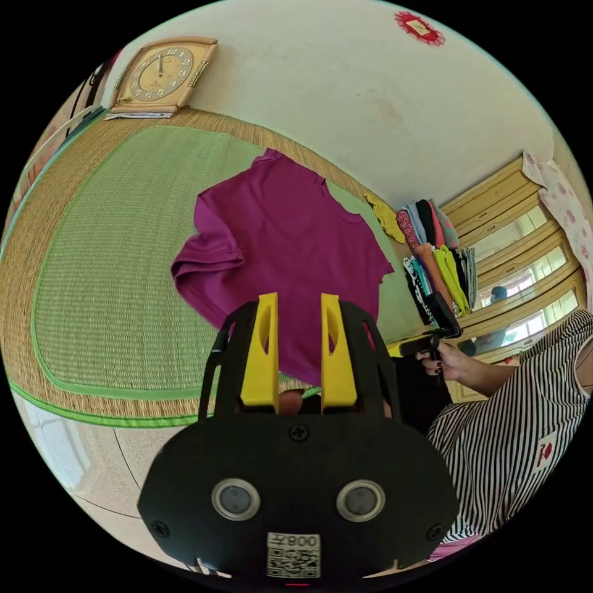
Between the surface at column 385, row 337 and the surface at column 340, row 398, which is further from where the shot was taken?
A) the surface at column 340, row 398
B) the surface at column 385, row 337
B) the surface at column 385, row 337
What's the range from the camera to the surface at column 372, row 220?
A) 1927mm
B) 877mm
B) 877mm
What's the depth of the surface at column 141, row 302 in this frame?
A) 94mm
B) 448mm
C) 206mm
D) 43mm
C) 206mm
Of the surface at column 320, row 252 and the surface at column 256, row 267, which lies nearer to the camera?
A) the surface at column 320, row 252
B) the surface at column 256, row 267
B) the surface at column 256, row 267
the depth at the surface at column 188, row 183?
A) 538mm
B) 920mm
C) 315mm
C) 315mm
